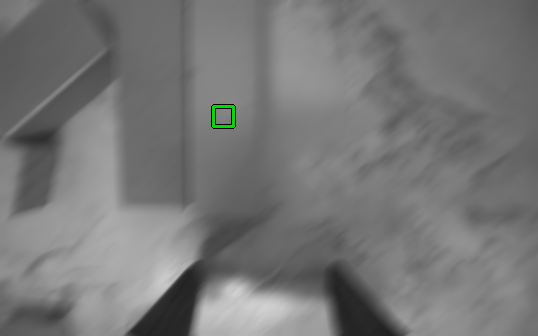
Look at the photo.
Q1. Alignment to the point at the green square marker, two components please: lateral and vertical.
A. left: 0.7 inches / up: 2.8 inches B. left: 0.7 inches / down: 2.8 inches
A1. A

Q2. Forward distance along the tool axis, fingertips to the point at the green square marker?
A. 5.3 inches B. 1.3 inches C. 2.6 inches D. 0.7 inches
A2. D

